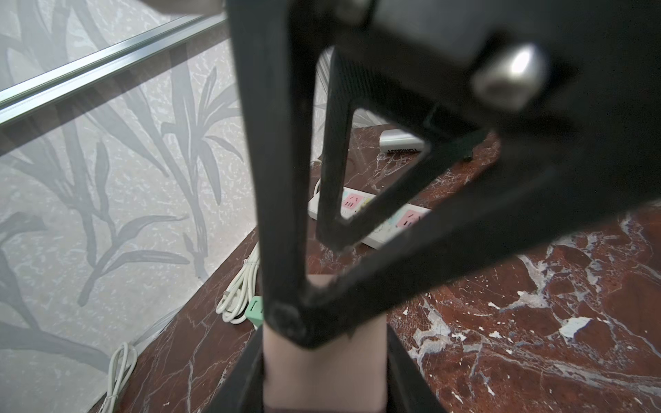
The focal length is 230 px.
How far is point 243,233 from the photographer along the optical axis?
1.973ft

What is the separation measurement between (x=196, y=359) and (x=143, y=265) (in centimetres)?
21.9

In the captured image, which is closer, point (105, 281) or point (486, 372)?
point (486, 372)

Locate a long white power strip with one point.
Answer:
(357, 207)

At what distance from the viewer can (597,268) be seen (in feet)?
0.742

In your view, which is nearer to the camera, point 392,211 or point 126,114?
point 392,211

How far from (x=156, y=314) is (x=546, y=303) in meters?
0.641

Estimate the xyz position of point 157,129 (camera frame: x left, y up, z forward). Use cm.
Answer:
(34.1, 14.1, 46.0)

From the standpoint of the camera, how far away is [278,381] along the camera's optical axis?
0.073 meters

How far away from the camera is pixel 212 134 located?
0.532 m

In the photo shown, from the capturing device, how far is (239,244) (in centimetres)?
55.9

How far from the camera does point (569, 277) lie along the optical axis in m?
0.231

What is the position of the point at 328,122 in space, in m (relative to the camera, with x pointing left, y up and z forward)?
(0.000, 0.033, 0.098)

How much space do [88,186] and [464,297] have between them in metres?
0.600

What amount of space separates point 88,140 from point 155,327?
35.6cm

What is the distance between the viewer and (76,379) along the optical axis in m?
0.411

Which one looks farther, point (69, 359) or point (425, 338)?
point (69, 359)

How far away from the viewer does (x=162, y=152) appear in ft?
1.540
